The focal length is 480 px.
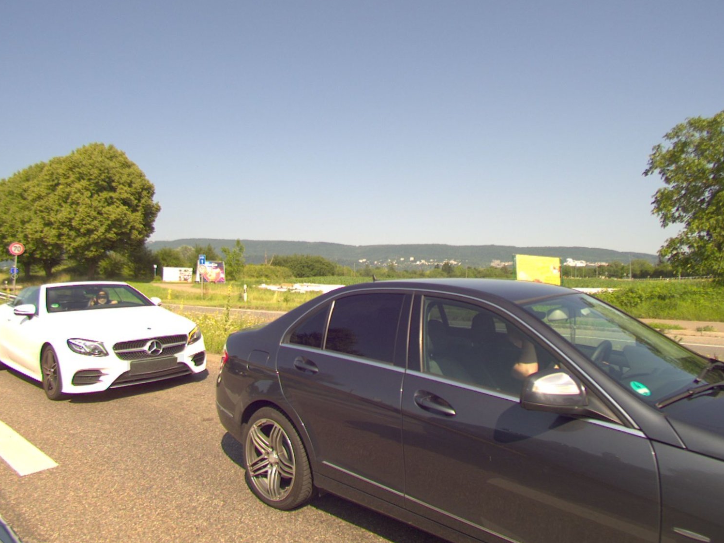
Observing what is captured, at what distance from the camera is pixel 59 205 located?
51246mm

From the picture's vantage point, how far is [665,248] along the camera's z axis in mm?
23405

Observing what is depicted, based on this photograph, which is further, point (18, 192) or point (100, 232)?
point (18, 192)

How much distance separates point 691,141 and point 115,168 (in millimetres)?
54026

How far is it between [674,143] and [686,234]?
5117mm

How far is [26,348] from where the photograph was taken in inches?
252

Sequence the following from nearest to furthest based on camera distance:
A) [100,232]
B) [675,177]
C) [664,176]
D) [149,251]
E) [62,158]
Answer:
1. [675,177]
2. [664,176]
3. [100,232]
4. [62,158]
5. [149,251]

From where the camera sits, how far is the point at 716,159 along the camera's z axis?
21.8 m

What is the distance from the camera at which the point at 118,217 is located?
168 ft

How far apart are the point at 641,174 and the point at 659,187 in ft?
8.22

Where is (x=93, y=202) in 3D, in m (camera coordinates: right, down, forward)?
(-29.15, -7.33, 51.91)

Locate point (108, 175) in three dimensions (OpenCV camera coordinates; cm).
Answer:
(-2827, -1042, 5330)

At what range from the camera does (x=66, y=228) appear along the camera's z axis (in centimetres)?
4947

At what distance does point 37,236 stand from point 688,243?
5707 centimetres

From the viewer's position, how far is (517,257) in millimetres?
24728

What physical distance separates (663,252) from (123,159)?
5570 cm

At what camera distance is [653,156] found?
24.5m

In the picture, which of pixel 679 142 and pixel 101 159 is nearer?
pixel 679 142

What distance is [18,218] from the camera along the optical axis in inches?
2103

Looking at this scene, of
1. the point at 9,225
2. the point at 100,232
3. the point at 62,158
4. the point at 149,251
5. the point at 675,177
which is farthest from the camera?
the point at 149,251

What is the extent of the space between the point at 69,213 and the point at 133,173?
8572 mm

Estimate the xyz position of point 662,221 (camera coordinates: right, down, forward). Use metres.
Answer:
(15.06, -2.47, 24.35)

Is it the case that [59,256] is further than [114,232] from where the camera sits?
Yes
